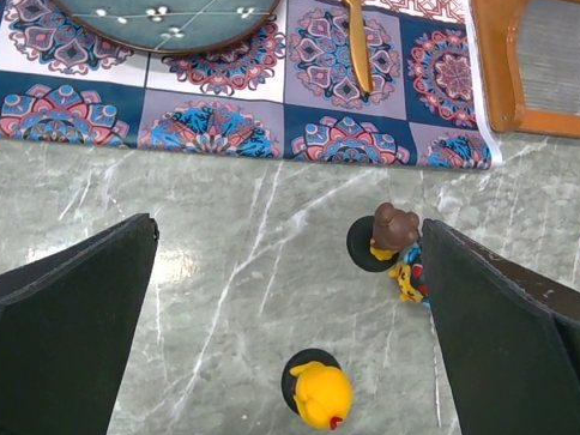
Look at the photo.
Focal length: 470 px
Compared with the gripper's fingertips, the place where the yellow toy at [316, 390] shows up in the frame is lower.
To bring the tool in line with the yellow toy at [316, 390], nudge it right.
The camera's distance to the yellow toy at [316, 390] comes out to 29cm.
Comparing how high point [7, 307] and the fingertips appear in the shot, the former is lower.
